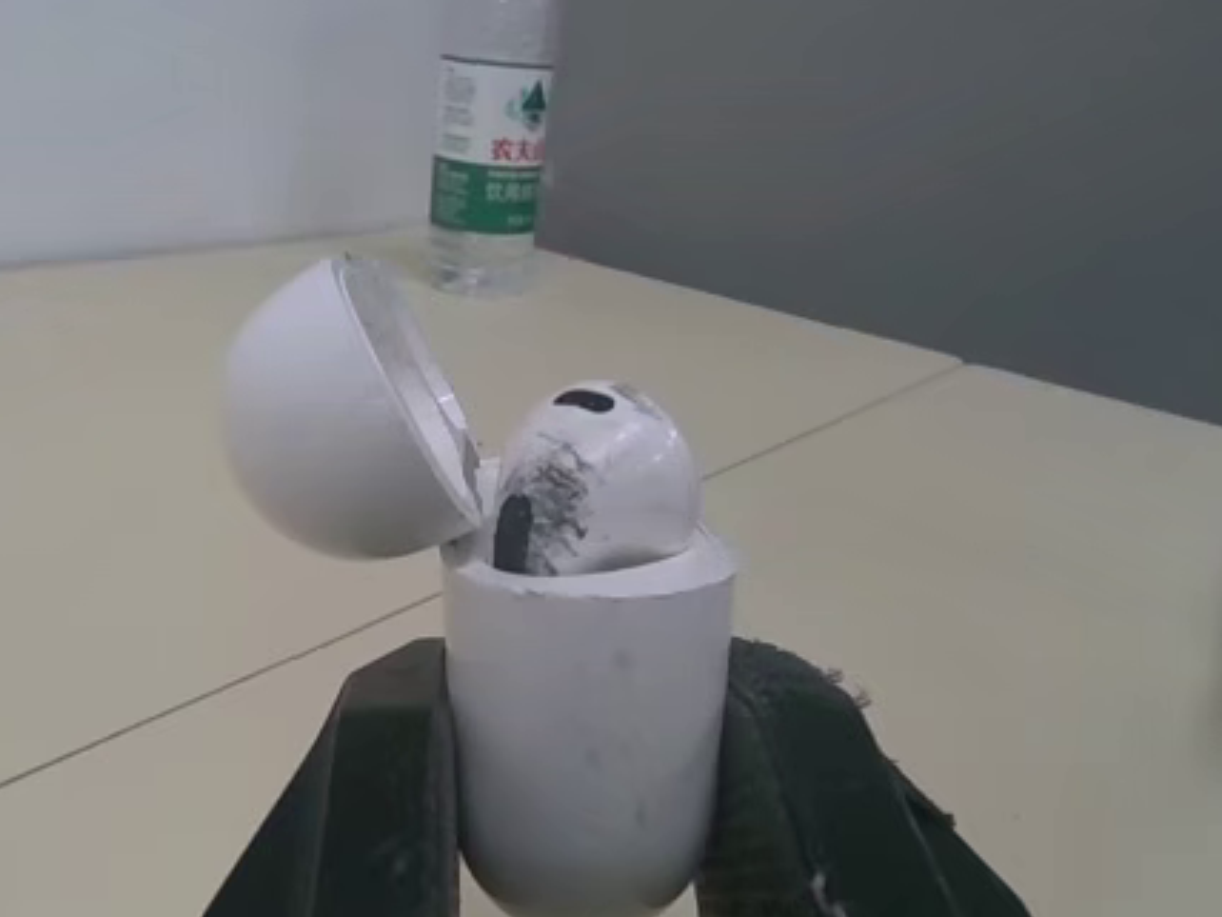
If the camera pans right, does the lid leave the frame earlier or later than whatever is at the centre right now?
earlier

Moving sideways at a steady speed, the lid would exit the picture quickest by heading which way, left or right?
left

